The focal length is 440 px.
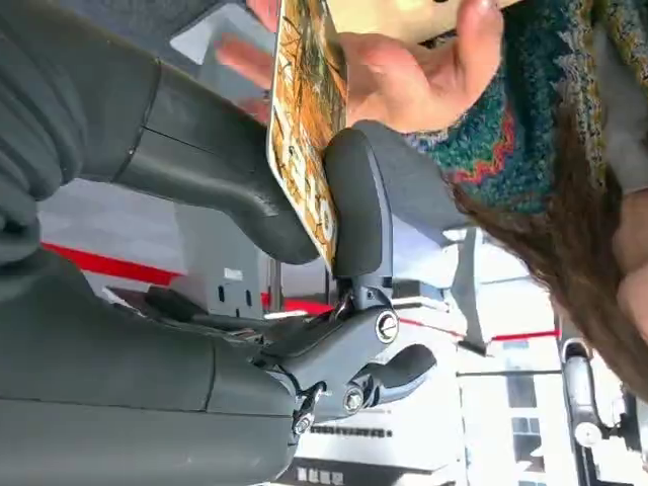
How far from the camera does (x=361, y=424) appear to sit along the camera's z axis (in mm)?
5837

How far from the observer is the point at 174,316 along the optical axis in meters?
1.134

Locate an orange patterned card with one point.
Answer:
[304,116]

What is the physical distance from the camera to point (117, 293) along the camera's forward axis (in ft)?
3.938

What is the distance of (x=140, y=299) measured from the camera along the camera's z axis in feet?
3.916
